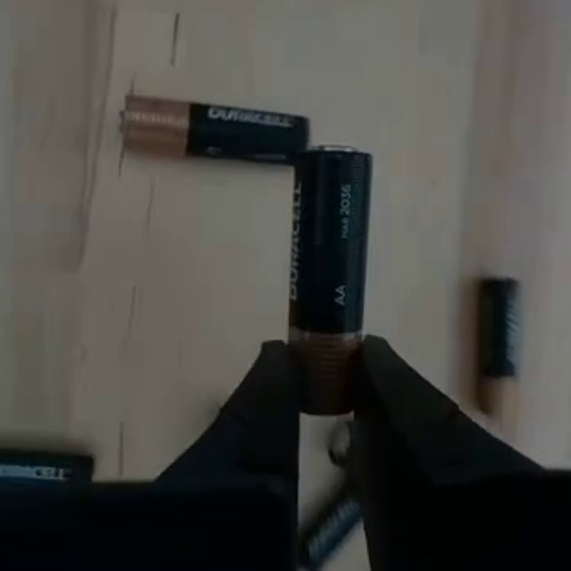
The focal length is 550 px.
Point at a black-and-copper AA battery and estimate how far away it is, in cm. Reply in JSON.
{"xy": [332, 177], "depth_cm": 9.4}
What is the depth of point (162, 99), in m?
0.139
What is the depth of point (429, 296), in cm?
16.7
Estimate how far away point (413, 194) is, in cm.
16.5
